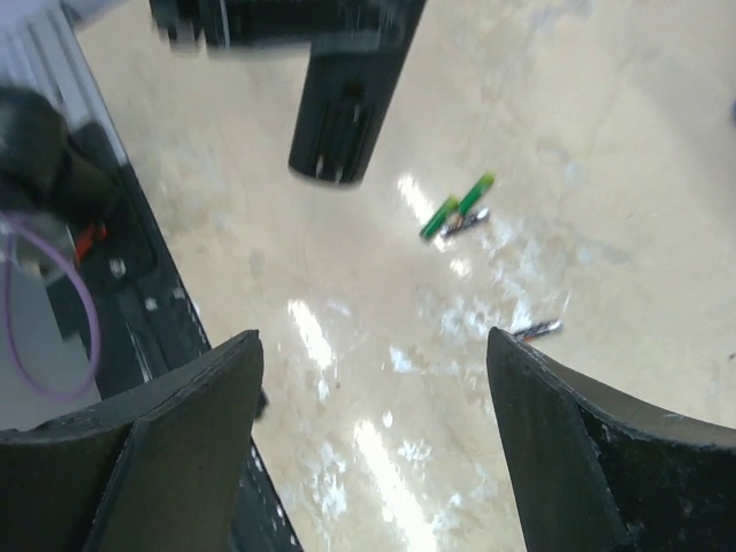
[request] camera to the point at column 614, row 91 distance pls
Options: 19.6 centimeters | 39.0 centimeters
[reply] 39.0 centimeters
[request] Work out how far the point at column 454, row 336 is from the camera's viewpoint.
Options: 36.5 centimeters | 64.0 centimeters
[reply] 36.5 centimeters
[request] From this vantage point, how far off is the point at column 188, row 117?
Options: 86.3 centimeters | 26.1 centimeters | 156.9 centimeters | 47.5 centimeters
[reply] 47.5 centimeters
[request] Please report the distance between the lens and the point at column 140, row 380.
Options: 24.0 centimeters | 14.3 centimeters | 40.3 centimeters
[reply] 40.3 centimeters
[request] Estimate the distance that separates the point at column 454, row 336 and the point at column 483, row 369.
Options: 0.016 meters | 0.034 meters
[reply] 0.034 meters
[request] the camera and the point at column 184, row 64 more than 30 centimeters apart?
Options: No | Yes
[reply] Yes
